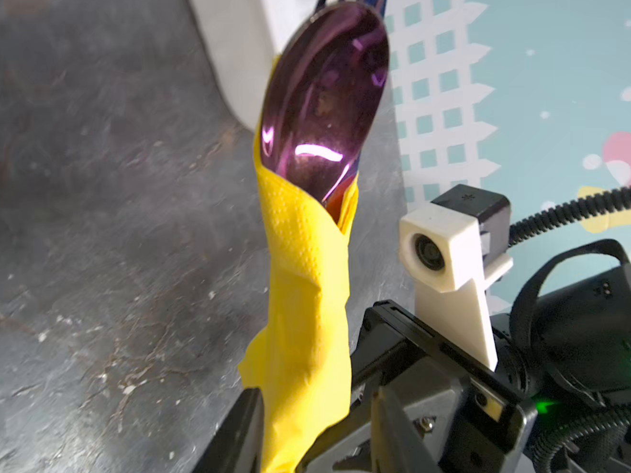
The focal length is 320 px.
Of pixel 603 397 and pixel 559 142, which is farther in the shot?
pixel 559 142

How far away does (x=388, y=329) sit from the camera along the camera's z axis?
0.191 metres

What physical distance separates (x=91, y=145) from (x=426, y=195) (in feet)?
1.887

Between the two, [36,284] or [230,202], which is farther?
[230,202]

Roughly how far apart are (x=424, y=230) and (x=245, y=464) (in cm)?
11.1

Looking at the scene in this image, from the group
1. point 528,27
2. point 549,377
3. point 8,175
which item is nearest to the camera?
point 8,175

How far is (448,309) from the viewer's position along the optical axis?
177 millimetres

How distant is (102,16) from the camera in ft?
0.522

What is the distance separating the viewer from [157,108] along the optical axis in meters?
0.183

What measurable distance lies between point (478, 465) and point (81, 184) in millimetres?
228

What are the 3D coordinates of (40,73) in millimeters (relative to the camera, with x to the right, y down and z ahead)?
(-120, -67, 138)

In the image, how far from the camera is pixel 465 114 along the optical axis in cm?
55.7

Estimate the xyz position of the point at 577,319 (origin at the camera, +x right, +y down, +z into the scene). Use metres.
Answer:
(0.145, 0.043, 0.178)

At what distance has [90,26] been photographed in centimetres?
15.4

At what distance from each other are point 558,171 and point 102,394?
2.067ft

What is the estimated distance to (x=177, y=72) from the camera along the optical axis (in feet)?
0.641

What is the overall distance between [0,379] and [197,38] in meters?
0.197

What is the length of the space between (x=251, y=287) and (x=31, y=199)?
139 mm

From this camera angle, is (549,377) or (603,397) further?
(549,377)

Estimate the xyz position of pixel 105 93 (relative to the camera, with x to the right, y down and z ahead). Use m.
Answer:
(-0.106, -0.068, 0.160)

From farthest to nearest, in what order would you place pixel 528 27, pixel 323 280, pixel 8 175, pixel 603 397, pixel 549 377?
pixel 528 27
pixel 549 377
pixel 603 397
pixel 8 175
pixel 323 280

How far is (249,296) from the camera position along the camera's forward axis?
0.789 ft

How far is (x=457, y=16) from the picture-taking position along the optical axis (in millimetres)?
528
